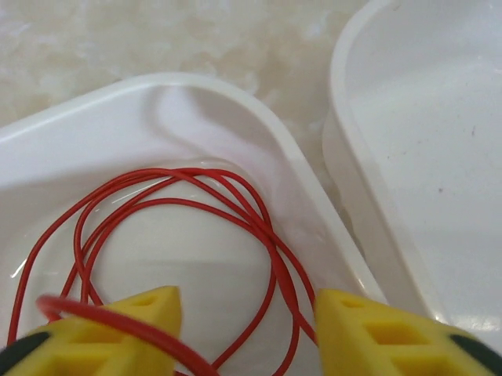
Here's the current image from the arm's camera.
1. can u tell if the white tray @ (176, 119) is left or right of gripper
left
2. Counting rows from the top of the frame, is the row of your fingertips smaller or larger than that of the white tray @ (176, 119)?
larger
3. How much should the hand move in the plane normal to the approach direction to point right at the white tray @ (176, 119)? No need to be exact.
left: 30 mm, up: 43 mm
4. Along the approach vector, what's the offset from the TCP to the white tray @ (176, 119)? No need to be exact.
58 mm
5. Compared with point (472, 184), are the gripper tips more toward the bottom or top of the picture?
bottom
